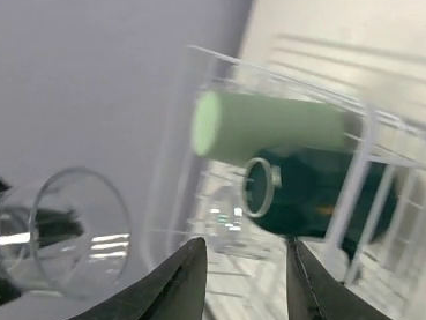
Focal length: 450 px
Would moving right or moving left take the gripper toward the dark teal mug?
Right.
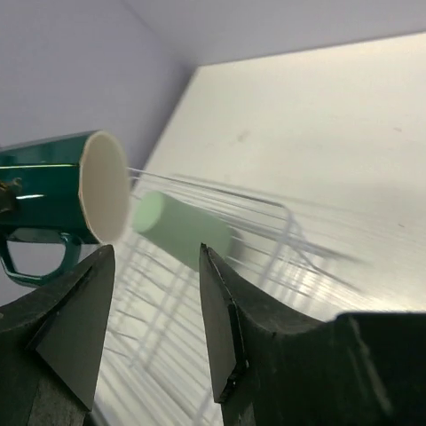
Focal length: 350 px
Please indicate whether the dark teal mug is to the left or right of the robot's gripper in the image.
Left.
